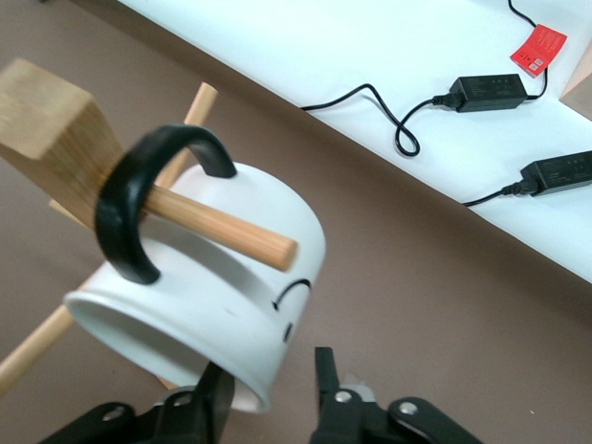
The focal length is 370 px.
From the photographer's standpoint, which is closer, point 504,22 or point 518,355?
point 518,355

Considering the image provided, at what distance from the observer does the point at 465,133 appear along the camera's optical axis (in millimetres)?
566

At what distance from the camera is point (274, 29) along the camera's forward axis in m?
0.580

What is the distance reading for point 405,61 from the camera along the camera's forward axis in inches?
23.35

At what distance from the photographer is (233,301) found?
134 millimetres

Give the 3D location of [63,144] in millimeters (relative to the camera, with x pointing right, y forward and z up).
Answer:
(-65, 103, 22)

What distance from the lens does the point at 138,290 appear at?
0.411 feet

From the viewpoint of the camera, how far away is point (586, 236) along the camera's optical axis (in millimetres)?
534

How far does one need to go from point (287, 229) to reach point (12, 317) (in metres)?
0.381

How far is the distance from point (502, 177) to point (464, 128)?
3.68 inches

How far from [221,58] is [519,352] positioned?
22.26 inches

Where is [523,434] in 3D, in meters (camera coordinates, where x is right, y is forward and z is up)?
(0.261, 0.415, -0.244)

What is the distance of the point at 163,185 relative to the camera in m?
0.184

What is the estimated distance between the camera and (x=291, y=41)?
0.577m

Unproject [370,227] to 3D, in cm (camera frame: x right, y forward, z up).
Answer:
(9.6, 47.7, -0.7)

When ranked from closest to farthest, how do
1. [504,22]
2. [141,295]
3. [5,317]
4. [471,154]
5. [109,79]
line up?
[141,295]
[5,317]
[109,79]
[471,154]
[504,22]

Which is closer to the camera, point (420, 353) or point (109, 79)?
point (420, 353)

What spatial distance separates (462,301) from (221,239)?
0.431 meters

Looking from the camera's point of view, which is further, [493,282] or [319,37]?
[319,37]

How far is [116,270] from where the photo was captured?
126mm

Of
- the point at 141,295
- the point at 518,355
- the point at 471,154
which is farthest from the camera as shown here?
the point at 471,154

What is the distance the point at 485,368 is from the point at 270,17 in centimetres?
58.4

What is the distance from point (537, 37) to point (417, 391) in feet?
2.076
